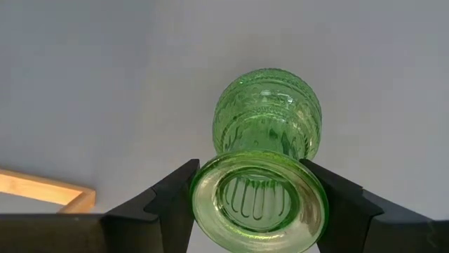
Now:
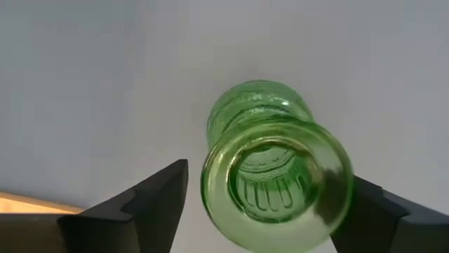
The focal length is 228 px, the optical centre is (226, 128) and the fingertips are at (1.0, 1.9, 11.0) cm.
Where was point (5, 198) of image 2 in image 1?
[10, 176]
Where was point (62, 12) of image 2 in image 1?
out of view
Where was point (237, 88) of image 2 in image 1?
[244, 80]
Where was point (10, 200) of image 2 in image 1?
[16, 178]
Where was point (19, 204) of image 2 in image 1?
[26, 182]
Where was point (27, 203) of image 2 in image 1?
[34, 181]
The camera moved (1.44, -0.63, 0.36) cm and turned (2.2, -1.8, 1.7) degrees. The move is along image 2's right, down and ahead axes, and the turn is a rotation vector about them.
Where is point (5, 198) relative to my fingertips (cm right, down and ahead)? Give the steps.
In image 1: (10, 176)
Lens distortion: small
Corrected for the turn = (10, 176) rotated by (-2.2, 1.8, -1.7) degrees = (23, 190)
Parallax in x = 23 - 5 = 18 px
Pixels from centre = 23 - 226 = -203 px
Depth = (focal length * move right - pixels from centre * move ahead) / parallax = (228 * 1.44 - (-203) * 0.36) / 18 = (328.32 - (-73.08)) / 18 = 401.4 / 18 = 22.3 cm
Right of the camera: about -21.9 cm
Down from the camera: about 6.9 cm
From the fingertips = (right, down, depth) - fingertips = (-21.9, 6.9, 22.3) - (1.0, 1.9, 11.0) = (-22.9, 5.0, 11.3) cm
If I closed now, would that point be between the fingertips? no
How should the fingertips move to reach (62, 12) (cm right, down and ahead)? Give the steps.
In image 1: out of view, so can't triangulate
Depth: about 19.3 cm
Right of the camera: about -14.1 cm
Down from the camera: about -10.0 cm
From the fingertips = (right, down, depth) - fingertips = (-14.1, -10.0, 19.3) - (1.0, 1.9, 11.0) = (-15.1, -11.9, 8.3) cm
If I closed now, would that point be between the fingertips? no
